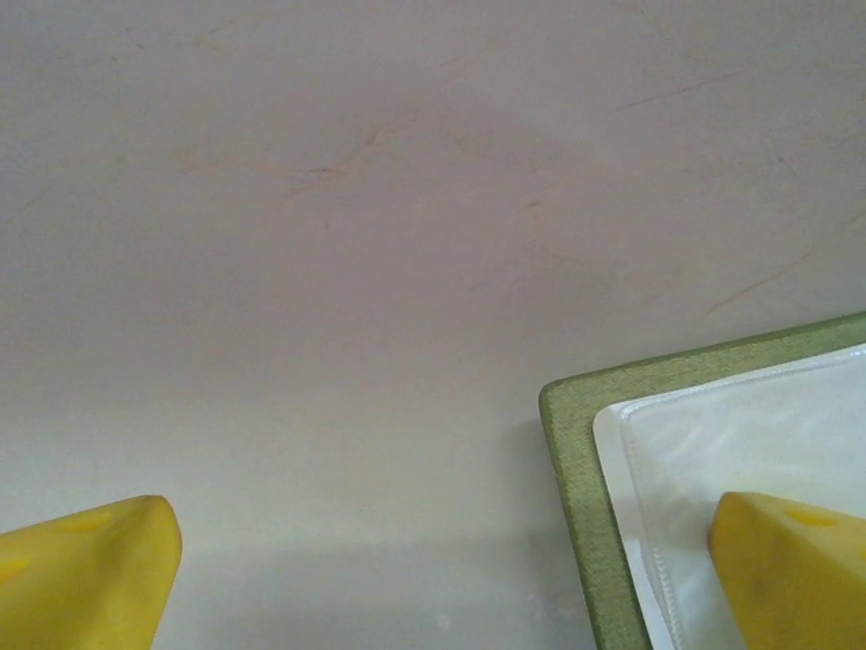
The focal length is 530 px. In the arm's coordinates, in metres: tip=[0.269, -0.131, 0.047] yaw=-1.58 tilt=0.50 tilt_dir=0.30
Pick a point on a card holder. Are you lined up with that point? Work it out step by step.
Card holder: at (571, 466)
Where the gripper would land: (465, 474)
Offset right in the picture ~ 0.023 m
Offset up in the picture ~ 0.006 m
Picture right, in the arm's axes = (cos(yaw), sin(yaw)) = (cos(-1.58), sin(-1.58)) = (-0.009, -1.000)
Picture up, in the arm's axes = (-sin(yaw), cos(yaw)) = (1.000, -0.009)
Move = offset right * picture right + offset up * picture up = 0.023 * (-0.009, -1.000) + 0.006 * (1.000, -0.009) = (0.006, -0.023) m
New position = tip + move = (0.269, -0.131) + (0.006, -0.023) = (0.275, -0.154) m
Length of the move = sqrt(0.006**2 + (-0.023)**2) = 0.024 m
Lined up (within 0.02 m)? 0.024 >= 0.02, so no
